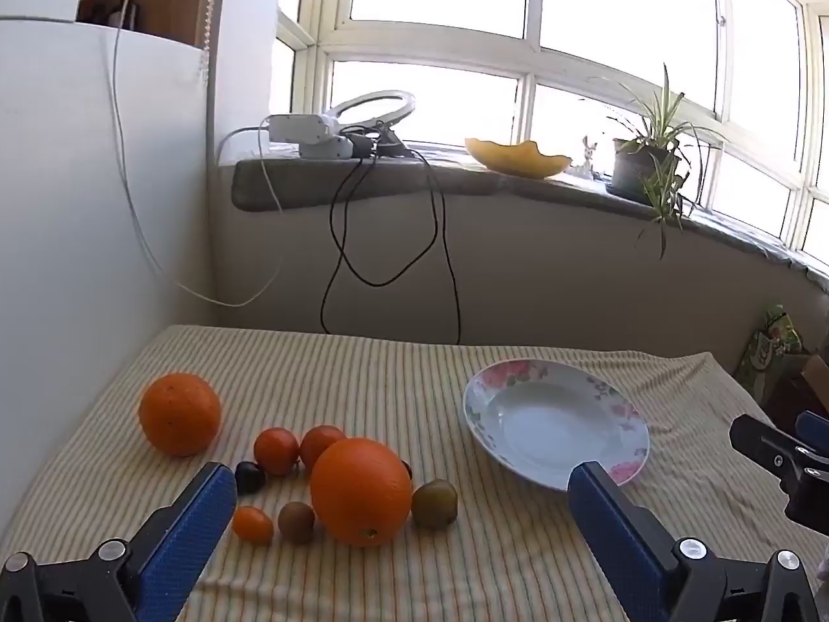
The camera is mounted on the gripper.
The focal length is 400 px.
Would placing the large orange at pixel (361, 490) require less free space than placing the small orange fruit at pixel (275, 449)? No.
Scanning the image right to left, which of the kiwi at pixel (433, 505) or the small orange fruit at pixel (275, 449) would the arm reach last? The small orange fruit.
Which would be harder to squeeze onto a nearly full shelf, the small orange fruit at pixel (275, 449) or the large orange at pixel (361, 490)? The large orange.
To get the kiwi sliding away from the small orange fruit at pixel (275, 449), which side of it do I hit, left or right, camera view? Left.
